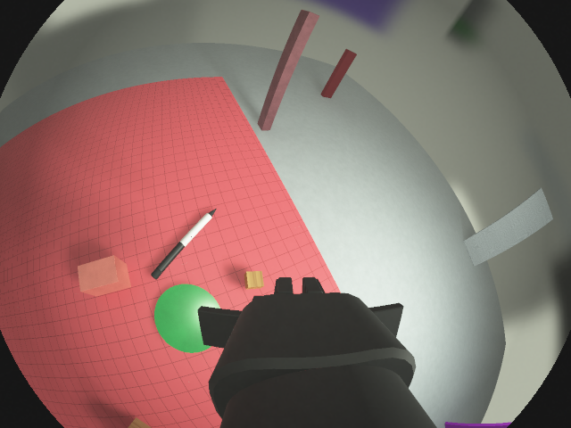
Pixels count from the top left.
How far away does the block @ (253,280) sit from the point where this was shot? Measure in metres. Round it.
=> Looks like 0.24 metres.
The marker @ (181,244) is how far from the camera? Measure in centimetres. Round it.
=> It's 24 centimetres away.
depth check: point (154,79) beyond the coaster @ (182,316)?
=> yes
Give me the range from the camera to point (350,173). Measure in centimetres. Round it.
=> 161 centimetres, roughly.
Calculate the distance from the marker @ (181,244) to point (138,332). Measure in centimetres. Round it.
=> Just about 14 centimetres.
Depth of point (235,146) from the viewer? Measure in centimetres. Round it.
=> 38 centimetres from the camera.
